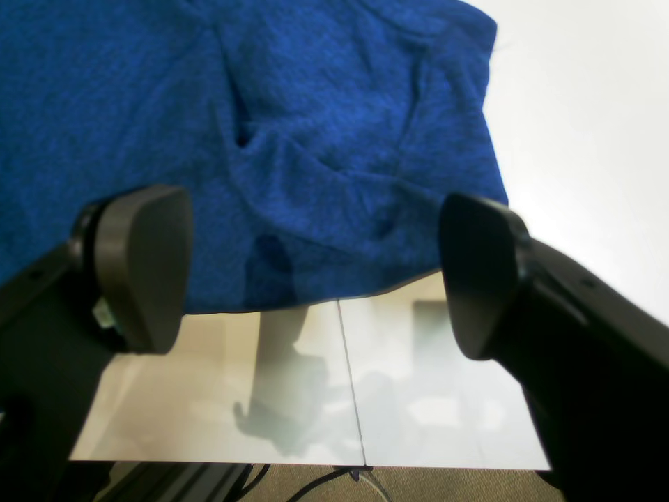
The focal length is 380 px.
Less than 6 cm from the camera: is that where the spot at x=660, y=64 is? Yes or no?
No
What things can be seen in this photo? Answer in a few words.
Blue cloth, white table, black gripper fingers, cables, carpet
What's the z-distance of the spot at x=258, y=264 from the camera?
About 18.0 cm
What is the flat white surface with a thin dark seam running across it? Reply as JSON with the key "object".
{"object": "table"}
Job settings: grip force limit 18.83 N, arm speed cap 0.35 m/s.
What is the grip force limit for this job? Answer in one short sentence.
The grip force limit is 18.83 N.
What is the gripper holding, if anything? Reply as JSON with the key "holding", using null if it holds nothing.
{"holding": null}
